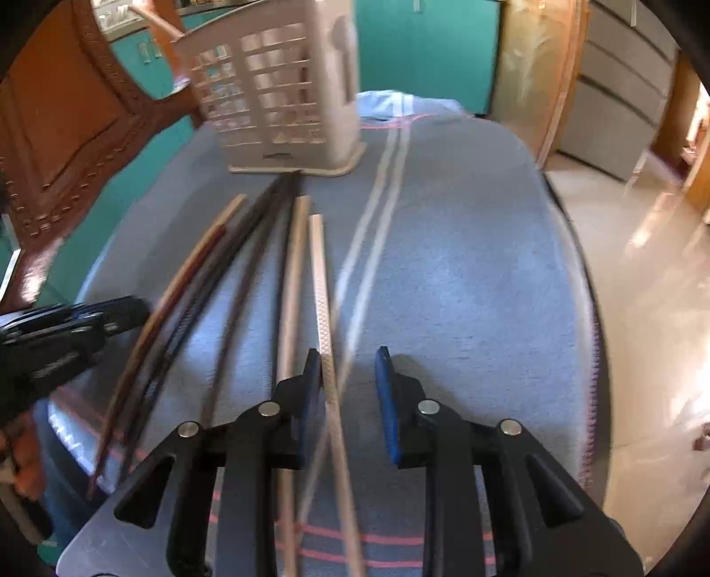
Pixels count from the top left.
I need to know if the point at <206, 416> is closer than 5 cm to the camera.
No
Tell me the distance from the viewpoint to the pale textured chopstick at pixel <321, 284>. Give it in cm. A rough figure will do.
15 cm from the camera.
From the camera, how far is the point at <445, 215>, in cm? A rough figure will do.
Around 17 cm.
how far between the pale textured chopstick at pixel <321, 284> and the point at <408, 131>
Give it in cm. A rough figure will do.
Around 19 cm.
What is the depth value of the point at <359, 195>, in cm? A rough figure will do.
It's roughly 20 cm from the lens.
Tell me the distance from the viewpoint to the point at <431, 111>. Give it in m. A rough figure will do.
Looks like 0.24 m.
